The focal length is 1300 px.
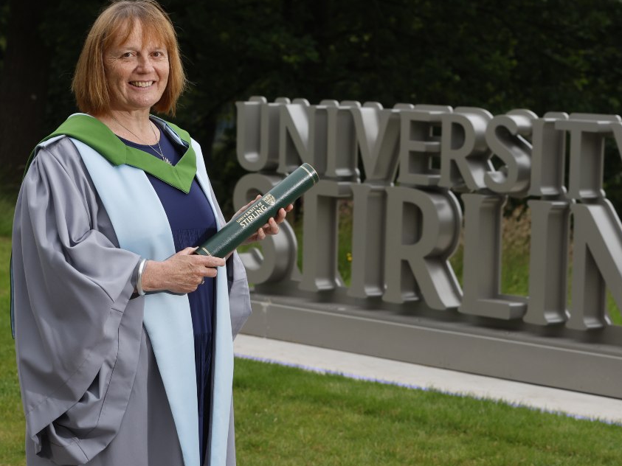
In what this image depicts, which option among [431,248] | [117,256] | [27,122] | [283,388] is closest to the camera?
[117,256]

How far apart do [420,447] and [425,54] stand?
14.7 meters

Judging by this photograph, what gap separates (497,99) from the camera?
70.9 feet

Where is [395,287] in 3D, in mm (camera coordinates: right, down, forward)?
(611, 400, 9449)

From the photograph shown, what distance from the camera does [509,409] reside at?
24.0 feet

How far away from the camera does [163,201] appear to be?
348 centimetres

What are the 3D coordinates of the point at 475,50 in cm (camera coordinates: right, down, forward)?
(261, -290, 2059)

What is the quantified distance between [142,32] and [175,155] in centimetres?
36

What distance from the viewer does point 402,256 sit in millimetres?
9347

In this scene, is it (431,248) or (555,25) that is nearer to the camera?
(431,248)

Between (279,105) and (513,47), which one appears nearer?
(279,105)

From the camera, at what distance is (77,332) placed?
10.7ft

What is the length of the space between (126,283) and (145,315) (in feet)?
0.51

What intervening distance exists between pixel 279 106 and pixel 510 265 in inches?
119

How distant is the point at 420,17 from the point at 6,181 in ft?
23.3

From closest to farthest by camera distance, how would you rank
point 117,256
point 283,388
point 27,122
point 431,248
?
point 117,256
point 283,388
point 431,248
point 27,122

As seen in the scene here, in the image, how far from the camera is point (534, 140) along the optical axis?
28.0ft

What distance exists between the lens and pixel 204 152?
868 inches

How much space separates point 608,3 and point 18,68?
909cm

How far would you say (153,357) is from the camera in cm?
342

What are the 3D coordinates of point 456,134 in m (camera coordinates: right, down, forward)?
(1.01, -0.69, 9.04)

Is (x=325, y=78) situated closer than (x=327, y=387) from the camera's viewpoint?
No

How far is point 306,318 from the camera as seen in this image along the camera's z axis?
988 centimetres
